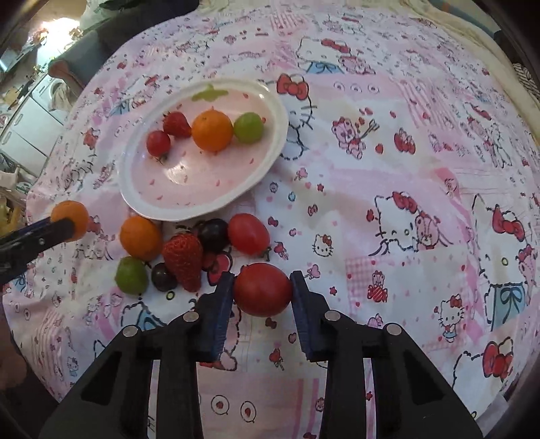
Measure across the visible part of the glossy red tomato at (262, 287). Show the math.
Physical span ≈ 3.1 cm
Opposite edges: (262, 262), (262, 317)
Apparent span = 317 - 262 = 55 px
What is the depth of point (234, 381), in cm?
11.7
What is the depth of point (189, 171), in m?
0.210
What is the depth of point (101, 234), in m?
0.192
